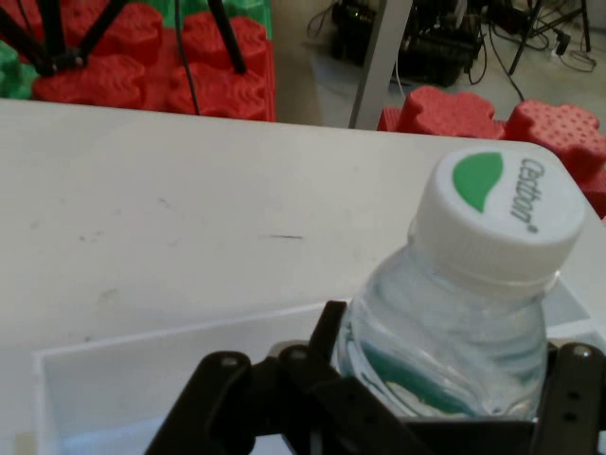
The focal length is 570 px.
| camera-to-point column 405, row 122 distance | 0.748 m |
| point column 531, row 149 distance from lens | 0.610 m |
| point column 110, row 209 or point column 169, row 374 in front | Point column 169, row 374 |
| point column 235, row 256 vs point column 559, row 75 farther | Point column 559, row 75 |
| point column 133, row 276 depth from viewpoint | 0.408 m |
| measured distance point column 235, row 256 to point column 405, row 122 | 0.396 m |
